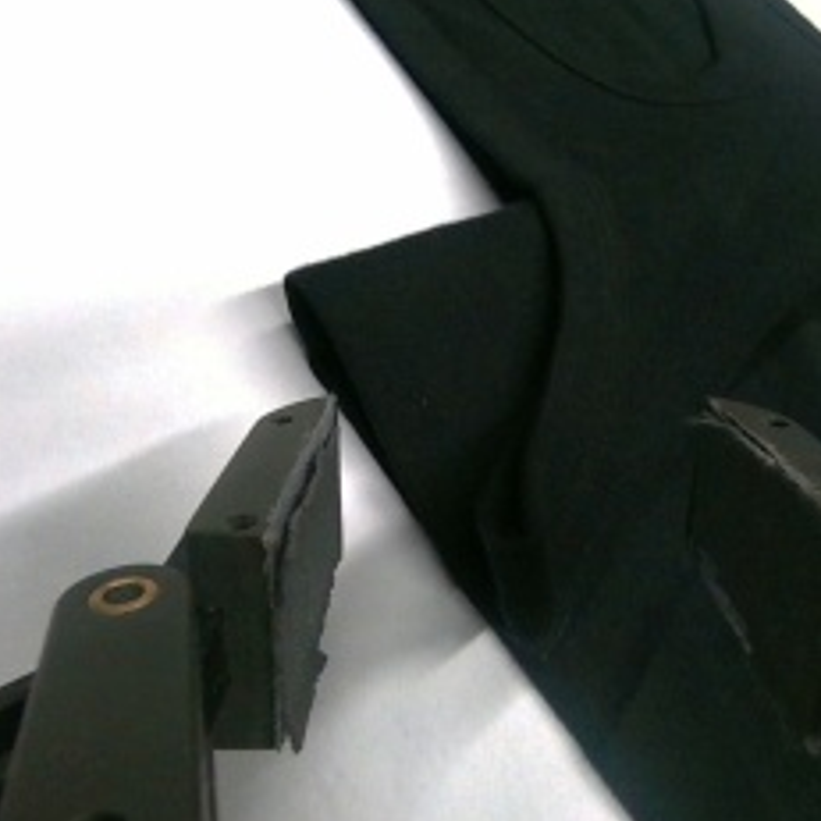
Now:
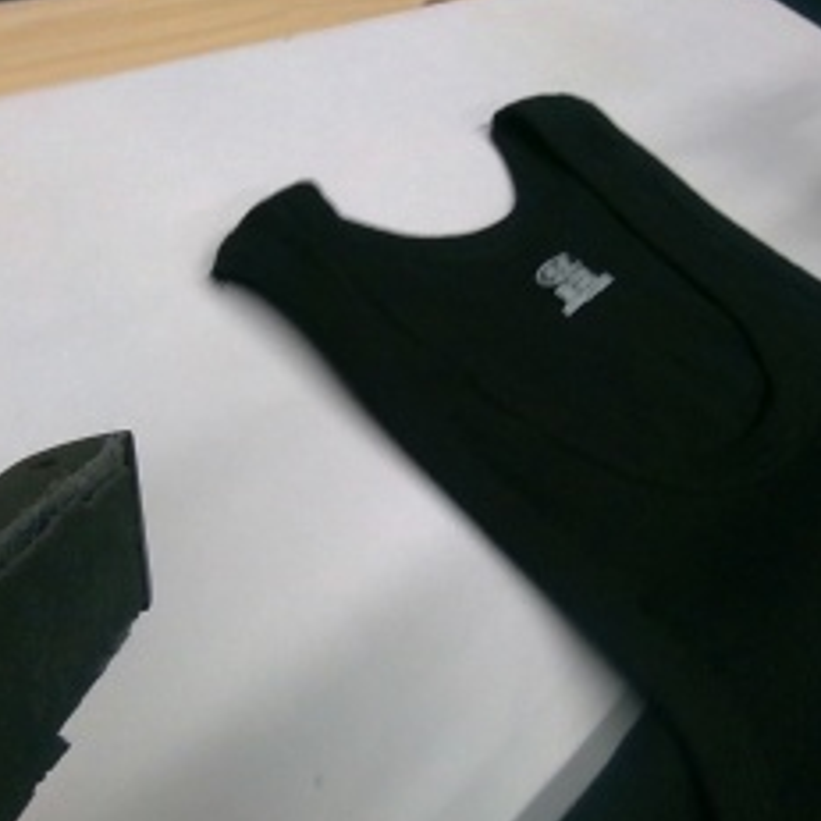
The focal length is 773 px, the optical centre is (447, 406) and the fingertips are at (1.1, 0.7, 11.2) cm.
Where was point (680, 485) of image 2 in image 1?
[605, 85]
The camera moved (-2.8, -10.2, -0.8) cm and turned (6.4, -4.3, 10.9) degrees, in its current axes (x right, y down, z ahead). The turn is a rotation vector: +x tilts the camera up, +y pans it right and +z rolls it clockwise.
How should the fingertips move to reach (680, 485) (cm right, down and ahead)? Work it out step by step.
Same point in image 1: (605, 85)
Lens distortion: small
Without the rotation = (605, 85) rotated by (-6.4, 4.3, -10.9) degrees = (604, 149)
Parallax in y = 149 − 485 = -336 px
Pixels from centre = 149 − 406 = -257 px
Depth = (focal length × move down − pixels from centre × move ahead) ÷ parallax = (773 × (-10.2) − (-257) × (-0.8)) ÷ (-336) = (-7884.6 − 205.6) ÷ (-336) = -8090.2 ÷ (-336) = 24.1 cm
Right of the camera = (x − centre x) × depth ÷ focal length = (680 − 447) × 24.1 ÷ 773 = 7.3 cm
Down from the camera = (y − centre y) × depth ÷ focal length = (485 − 406) × 24.1 ÷ 773 = 2.5 cm
Offset = (right, down, depth) − fingertips = (7.3, 2.5, 24.1) − (1.1, 0.7, 11.2) = (6.2, 1.8, 12.9) cm
Is that point where the fingertips would close? no
